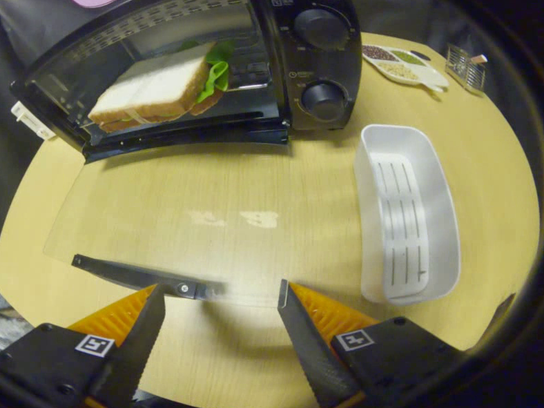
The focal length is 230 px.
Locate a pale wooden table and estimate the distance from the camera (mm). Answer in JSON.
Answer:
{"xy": [204, 356], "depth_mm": 147}

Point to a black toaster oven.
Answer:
[217,59]

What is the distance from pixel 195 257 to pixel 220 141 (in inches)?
4.97

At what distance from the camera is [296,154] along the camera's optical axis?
214 millimetres

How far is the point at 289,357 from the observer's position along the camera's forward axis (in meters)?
0.143

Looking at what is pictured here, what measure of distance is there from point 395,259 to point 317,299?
0.090m

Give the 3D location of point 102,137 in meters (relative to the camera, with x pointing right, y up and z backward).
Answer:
(-0.214, 0.102, -0.221)

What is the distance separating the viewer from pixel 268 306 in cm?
16.4

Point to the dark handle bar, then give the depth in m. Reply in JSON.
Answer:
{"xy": [141, 277], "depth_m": 0.144}

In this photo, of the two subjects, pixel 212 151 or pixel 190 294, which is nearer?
pixel 190 294

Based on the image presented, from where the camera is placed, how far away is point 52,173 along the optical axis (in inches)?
10.46

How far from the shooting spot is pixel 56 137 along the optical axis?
1.043 feet

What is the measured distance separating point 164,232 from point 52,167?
0.335 meters

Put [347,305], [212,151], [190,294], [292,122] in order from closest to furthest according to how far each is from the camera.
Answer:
[190,294]
[347,305]
[292,122]
[212,151]

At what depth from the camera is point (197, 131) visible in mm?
208

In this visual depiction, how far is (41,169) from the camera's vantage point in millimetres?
281

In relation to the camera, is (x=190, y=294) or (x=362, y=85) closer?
(x=190, y=294)

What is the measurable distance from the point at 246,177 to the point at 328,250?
0.346ft

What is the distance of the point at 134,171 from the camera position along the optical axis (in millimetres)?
231

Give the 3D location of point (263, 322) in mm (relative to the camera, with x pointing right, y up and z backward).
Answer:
(-2, -108, -159)

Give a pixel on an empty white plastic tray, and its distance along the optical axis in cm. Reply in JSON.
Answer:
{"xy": [407, 218], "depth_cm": 17.7}
